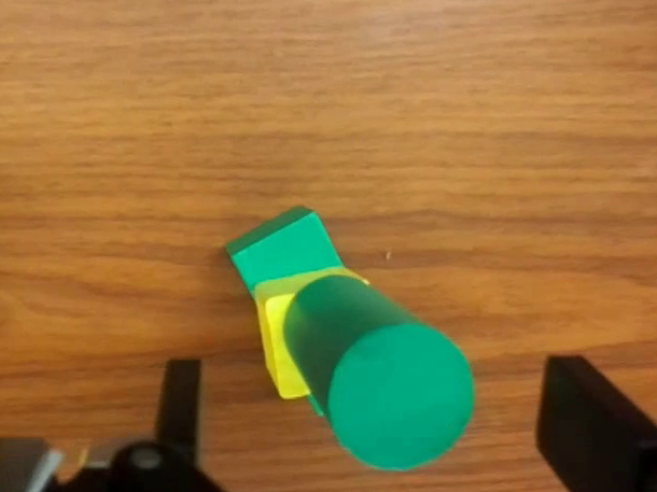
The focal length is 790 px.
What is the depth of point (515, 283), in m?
0.271
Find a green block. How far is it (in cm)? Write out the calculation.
Position in the image: (283, 250)
Edges: (239, 275), (325, 232)
Apparent size = √((325 - 239)² + (275 - 232)²) = 96 px
Real size ≈ 2.8 cm
Depth = focal length × real size / apparent size = 790 × 2.8 / 96 = 23.0 cm
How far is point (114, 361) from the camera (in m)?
0.267
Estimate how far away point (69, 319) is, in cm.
26.3
